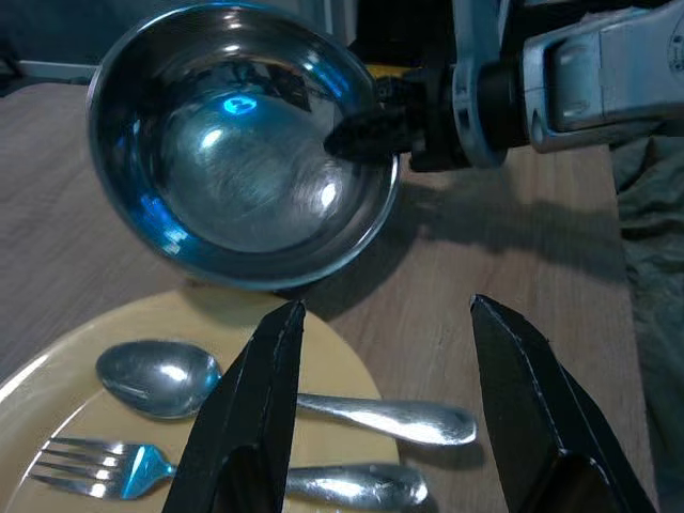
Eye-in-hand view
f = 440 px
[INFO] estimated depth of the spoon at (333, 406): 0.200 meters
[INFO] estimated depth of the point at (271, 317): 0.095 meters
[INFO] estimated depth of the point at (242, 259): 0.257 meters
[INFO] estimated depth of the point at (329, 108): 0.291 meters
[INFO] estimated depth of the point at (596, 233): 0.289 meters
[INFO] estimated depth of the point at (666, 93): 0.194 meters
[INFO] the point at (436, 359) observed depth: 0.231 meters
